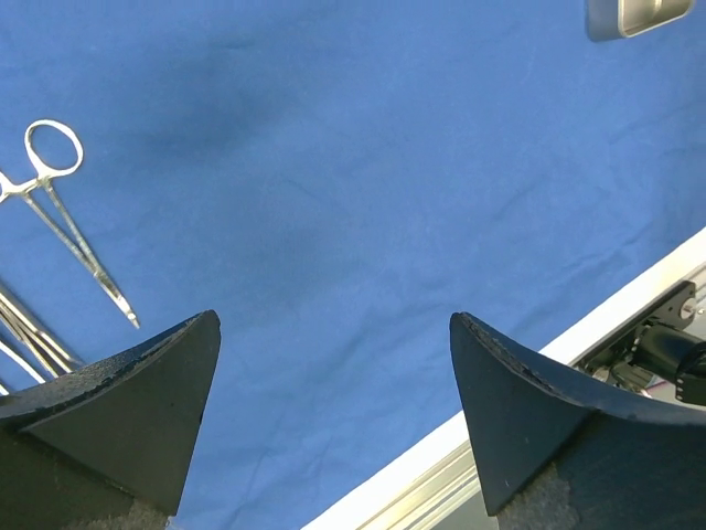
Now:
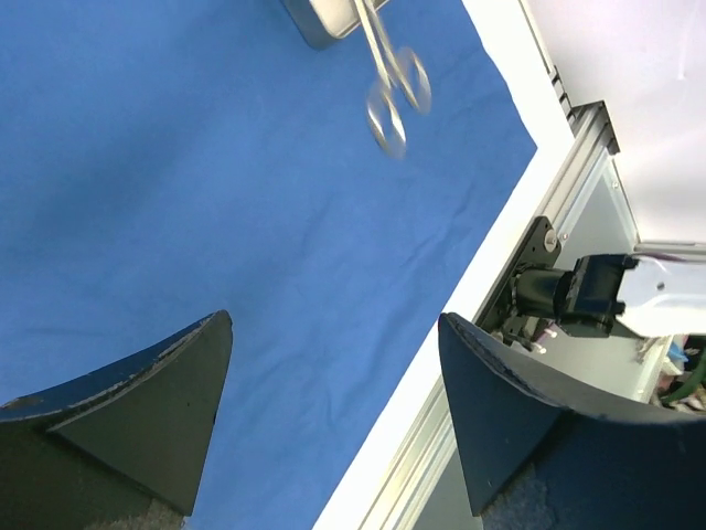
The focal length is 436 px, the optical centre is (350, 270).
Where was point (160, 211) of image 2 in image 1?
[420, 126]
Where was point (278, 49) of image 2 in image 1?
[567, 25]
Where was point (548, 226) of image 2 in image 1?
[692, 294]
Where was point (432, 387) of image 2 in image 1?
hidden
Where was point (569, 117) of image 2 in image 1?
out of view
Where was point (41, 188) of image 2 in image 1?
[353, 64]
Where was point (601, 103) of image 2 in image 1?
out of view
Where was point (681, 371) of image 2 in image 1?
out of view
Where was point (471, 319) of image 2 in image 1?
[589, 346]
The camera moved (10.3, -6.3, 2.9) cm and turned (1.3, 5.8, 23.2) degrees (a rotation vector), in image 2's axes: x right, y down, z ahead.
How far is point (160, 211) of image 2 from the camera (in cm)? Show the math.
Same point in image 1: (420, 126)
Lens distortion: small
Corrected for the turn = (420, 126) rotated by (-1.3, -5.8, -23.2) degrees = (317, 130)
Disparity in x = 317 - 160 = 157 px
Pixels from centre = 317 - 350 = -33 px
Depth = (focal length * move right - pixels from centre * move ahead) / disparity = (436 * 10.3 - (-33) * 2.9) / 157 = (4490.8 - (-95.7)) / 157 = 4586.5 / 157 = 29.2 cm
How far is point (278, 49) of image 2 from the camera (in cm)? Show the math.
Same point in image 1: (567, 25)
Lens distortion: small
Corrected for the turn = (567, 25) rotated by (-1.3, -5.8, -23.2) degrees = (408, -9)
Disparity in x = 408 - 278 = 130 px
Pixels from centre = 408 - 350 = 58 px
Depth = (focal length * move right - pixels from centre * move ahead) / disparity = (436 * 10.3 - 58 * 2.9) / 130 = (4490.8 - 168.2) / 130 = 4322.6 / 130 = 33.3 cm
